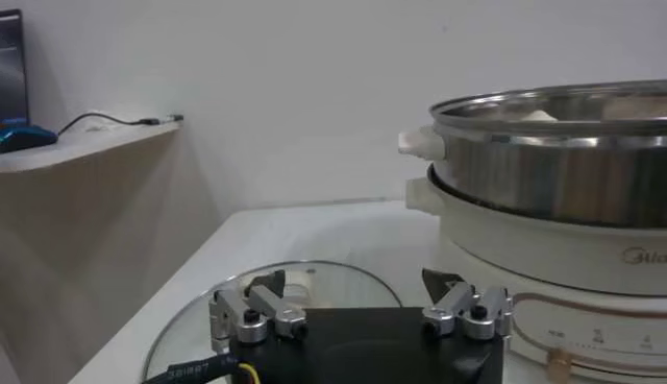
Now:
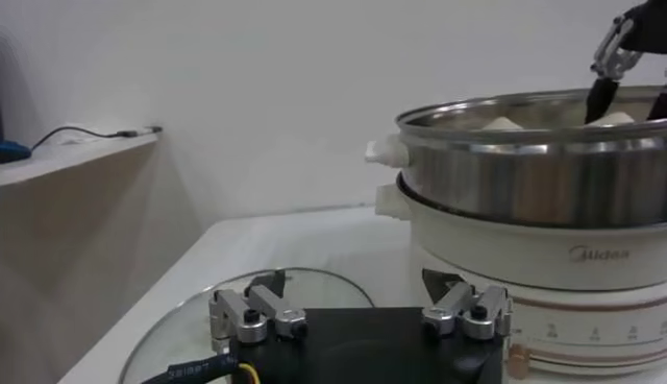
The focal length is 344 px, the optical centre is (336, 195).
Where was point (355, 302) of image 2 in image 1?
[379, 297]
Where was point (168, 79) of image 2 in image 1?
[190, 67]
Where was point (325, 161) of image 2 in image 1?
[347, 153]
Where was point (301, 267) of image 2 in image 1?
[324, 260]
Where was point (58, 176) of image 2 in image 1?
[81, 163]
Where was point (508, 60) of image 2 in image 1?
[541, 50]
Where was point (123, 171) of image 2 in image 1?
[144, 159]
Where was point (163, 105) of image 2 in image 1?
[184, 94]
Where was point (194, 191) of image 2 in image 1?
[213, 181]
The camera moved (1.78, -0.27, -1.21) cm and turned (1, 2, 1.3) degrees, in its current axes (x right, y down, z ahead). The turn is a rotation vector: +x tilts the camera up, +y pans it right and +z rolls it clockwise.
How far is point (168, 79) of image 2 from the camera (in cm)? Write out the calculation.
Match in image 1: (190, 67)
Lens distortion: small
With the camera's turn undone = (190, 67) rotated by (-1, -2, -1.3) degrees = (174, 75)
Parallax in x = 174 - 168 = 6 px, too small to triangulate
Estimated depth ≈ 69.5 cm
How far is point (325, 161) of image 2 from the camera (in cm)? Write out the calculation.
Match in image 1: (347, 153)
Lens distortion: small
With the camera's turn undone = (347, 153) rotated by (-1, -2, -1.3) degrees = (334, 159)
Parallax in x = 334 - 325 = 9 px, too small to triangulate
Estimated depth ≈ 72.9 cm
